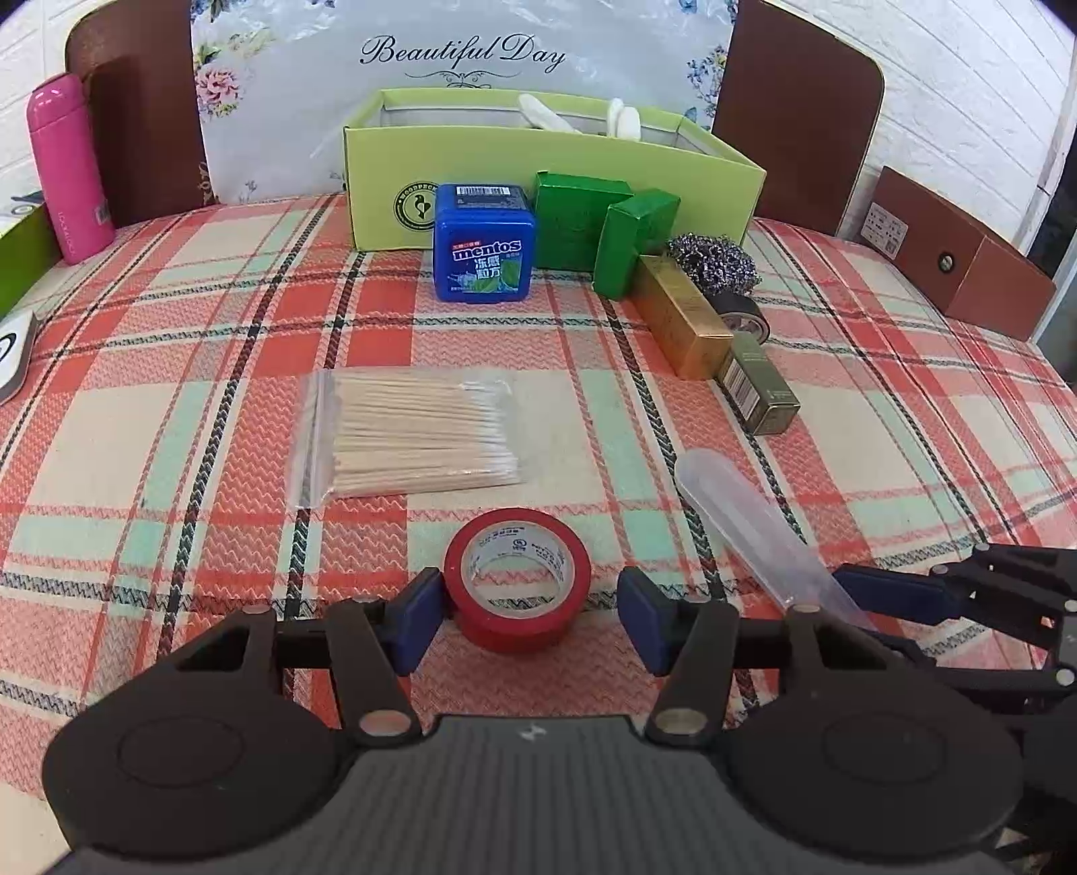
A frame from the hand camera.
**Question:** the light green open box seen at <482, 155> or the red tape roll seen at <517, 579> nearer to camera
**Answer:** The red tape roll.

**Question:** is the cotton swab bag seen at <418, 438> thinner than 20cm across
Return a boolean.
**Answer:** True

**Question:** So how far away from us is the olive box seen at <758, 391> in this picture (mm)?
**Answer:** 227mm.

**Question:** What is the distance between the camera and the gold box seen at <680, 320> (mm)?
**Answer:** 246mm.

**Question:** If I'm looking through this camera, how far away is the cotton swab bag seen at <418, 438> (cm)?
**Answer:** 20.9cm.

